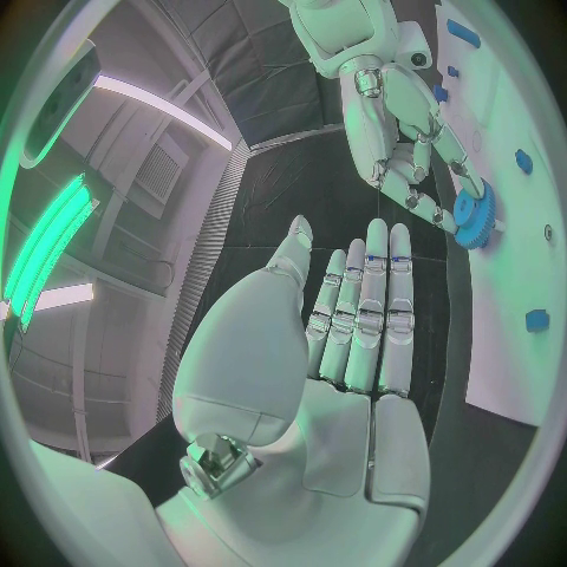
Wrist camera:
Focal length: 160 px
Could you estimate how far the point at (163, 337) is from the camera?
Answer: 119.3 centimetres.
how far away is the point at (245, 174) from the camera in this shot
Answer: 125.0 centimetres.
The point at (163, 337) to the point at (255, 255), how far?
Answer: 110.6 centimetres.
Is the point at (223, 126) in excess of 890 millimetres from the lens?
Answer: Yes.
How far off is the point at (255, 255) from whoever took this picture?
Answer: 95.0 centimetres.
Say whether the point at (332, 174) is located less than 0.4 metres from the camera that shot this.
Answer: No.
